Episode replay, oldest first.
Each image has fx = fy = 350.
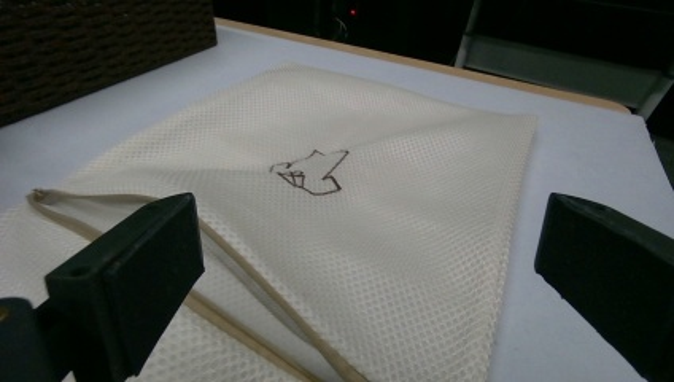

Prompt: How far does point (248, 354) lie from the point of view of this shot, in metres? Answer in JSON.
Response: {"result_m": 0.152}

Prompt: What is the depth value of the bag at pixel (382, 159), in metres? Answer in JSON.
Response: {"result_m": 0.286}

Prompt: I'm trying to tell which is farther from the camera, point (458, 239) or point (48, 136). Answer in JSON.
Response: {"result": "point (48, 136)"}

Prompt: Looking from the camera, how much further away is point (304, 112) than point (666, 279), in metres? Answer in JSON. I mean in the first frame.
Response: {"result_m": 0.270}

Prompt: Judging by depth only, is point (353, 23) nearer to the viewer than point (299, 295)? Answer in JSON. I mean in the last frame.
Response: {"result": false}

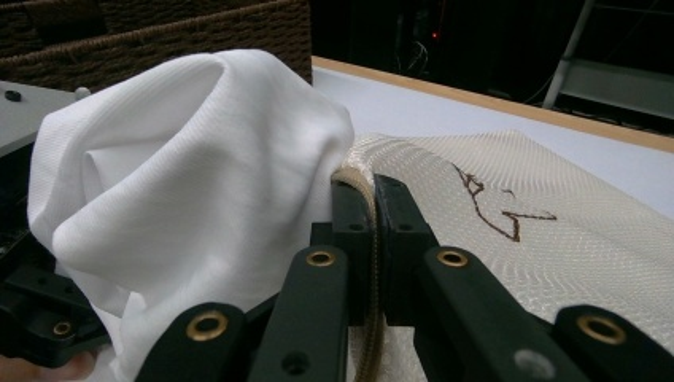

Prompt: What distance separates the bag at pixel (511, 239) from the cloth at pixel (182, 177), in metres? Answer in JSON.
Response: {"result_m": 0.225}

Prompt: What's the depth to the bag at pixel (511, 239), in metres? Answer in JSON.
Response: {"result_m": 0.242}

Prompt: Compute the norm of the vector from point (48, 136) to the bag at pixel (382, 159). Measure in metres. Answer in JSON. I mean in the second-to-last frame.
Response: {"result_m": 0.292}

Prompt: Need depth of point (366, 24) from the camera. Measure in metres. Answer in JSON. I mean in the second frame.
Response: {"result_m": 1.474}

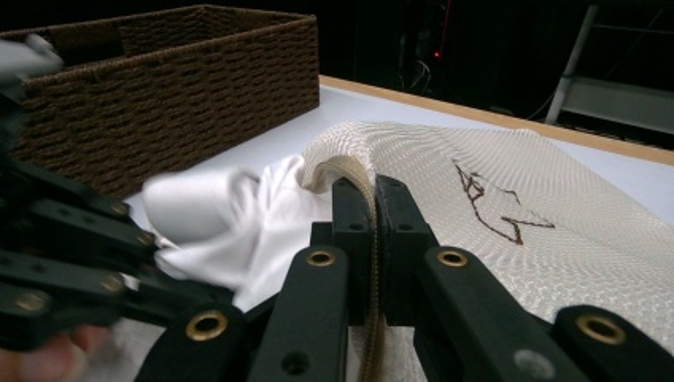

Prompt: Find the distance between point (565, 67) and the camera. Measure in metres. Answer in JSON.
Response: {"result_m": 1.380}

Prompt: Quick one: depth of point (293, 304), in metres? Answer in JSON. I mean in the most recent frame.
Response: {"result_m": 0.059}

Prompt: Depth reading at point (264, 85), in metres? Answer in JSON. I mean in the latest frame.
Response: {"result_m": 0.409}

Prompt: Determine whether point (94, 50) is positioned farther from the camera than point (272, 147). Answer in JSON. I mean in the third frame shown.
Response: {"result": true}

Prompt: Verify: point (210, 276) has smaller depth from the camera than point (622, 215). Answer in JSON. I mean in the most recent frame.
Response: {"result": true}

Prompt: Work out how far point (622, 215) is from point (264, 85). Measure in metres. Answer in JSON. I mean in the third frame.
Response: {"result_m": 0.368}

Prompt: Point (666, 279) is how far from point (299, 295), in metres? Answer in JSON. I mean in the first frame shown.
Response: {"result_m": 0.139}

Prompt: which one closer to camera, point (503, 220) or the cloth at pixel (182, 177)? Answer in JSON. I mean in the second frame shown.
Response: {"result": "cloth at pixel (182, 177)"}

